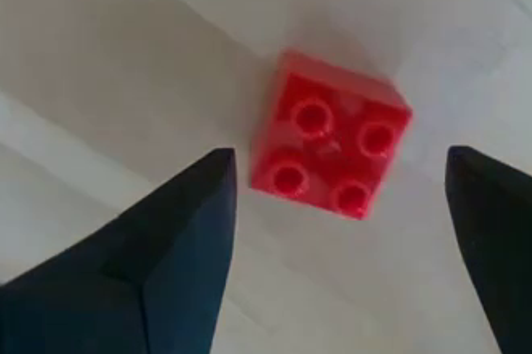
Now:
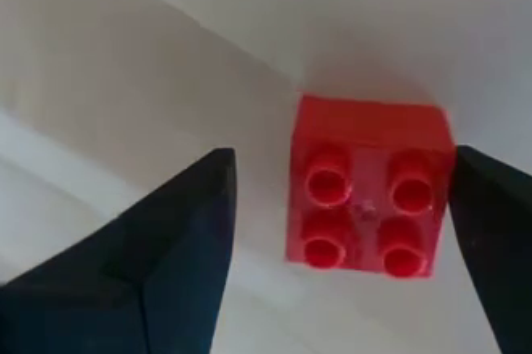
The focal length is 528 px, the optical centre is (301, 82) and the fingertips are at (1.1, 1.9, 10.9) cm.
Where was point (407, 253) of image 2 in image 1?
[358, 190]
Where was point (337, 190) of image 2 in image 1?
[317, 124]
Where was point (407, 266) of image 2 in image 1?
[355, 202]
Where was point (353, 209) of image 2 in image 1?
[322, 147]
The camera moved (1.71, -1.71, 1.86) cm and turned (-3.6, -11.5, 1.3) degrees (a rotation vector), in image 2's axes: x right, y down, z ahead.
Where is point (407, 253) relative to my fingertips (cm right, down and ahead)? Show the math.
In image 1: (358, 190)
Lens distortion: small
With the camera's turn undone = (358, 190) rotated by (3.6, 11.5, -1.3) degrees = (470, 157)
Shift in y = 157 - 253 = -96 px
Pixels from centre = 157 - 82 = 75 px
Depth = (focal length * move down - pixels from centre * move ahead) / shift = (528 * (-1.71) - 75 * 1.86) / (-96) = (-902.88 - 139.5) / (-96) = -1042.38 / (-96) = 10.9 cm
Right of the camera = (x - centre x) * depth / focal length = (407 - 301) * 10.9 / 528 = 2.2 cm
Down from the camera = (y - centre y) * depth / focal length = (253 - 82) * 10.9 / 528 = 3.5 cm
Offset = (right, down, depth) - fingertips = (2.2, 3.5, 10.9) - (1.1, 1.9, 10.9) = (1.1, 1.6, 0.0) cm
Between the fingers? maybe
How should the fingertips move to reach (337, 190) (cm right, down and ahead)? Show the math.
In image 1: (317, 124)
Lens distortion: small
With the camera's turn undone = (317, 124) rotated by (3.6, 11.5, -1.3) degrees = (426, 90)
Shift in y = 90 - 190 = -100 px
Pixels from centre = 90 - 82 = 8 px
Depth = (focal length * move down - pixels from centre * move ahead) / shift = (528 * (-1.71) - 8 * 1.86) / (-100) = (-902.88 - 14.88) / (-100) = -917.76 / (-100) = 9.2 cm
Right of the camera = (x - centre x) * depth / focal length = (337 - 301) * 9.2 / 528 = 0.6 cm
Down from the camera = (y - centre y) * depth / focal length = (190 - 82) * 9.2 / 528 = 1.9 cm
Offset = (right, down, depth) - fingertips = (0.6, 1.9, 9.2) - (1.1, 1.9, 10.9) = (-0.5, 0.0, -1.7) cm
Between the fingers? yes
